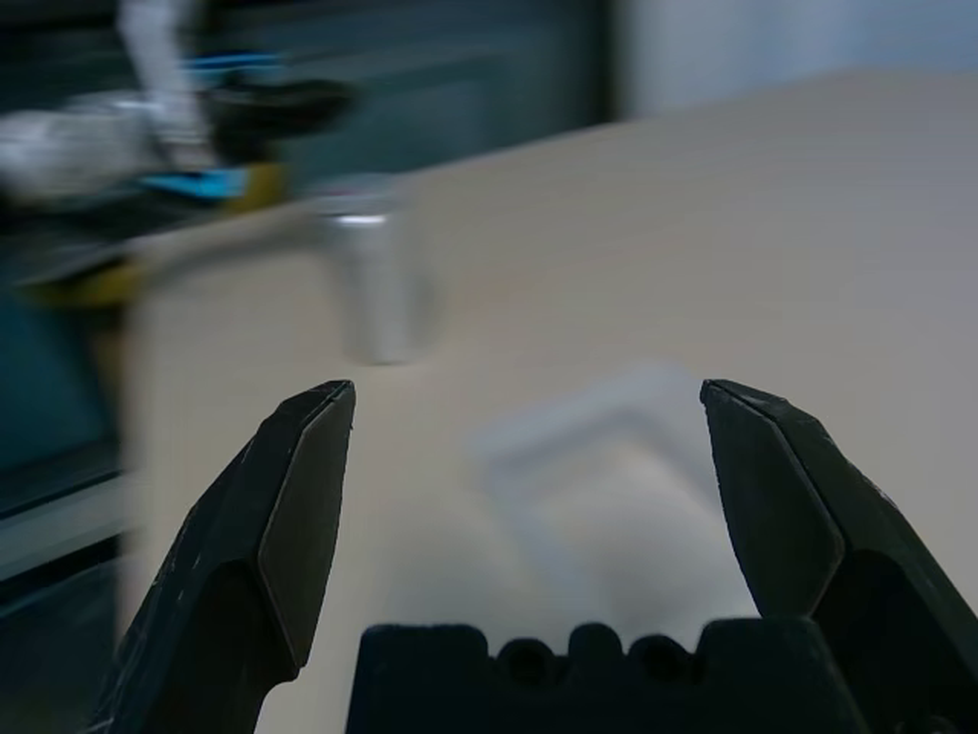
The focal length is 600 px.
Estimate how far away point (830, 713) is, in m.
0.053
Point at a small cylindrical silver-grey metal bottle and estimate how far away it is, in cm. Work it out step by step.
Pixel: (372, 237)
Opposite edges: (356, 175), (399, 361)
Size in the image = √((399 - 356)² + (361 - 175)²) = 191 px
True size ≈ 12.2 cm
Depth = focal length · true size / size in the image = 600 · 12.2 / 191 = 38.3 cm
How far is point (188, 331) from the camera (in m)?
0.496
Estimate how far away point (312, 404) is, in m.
0.110
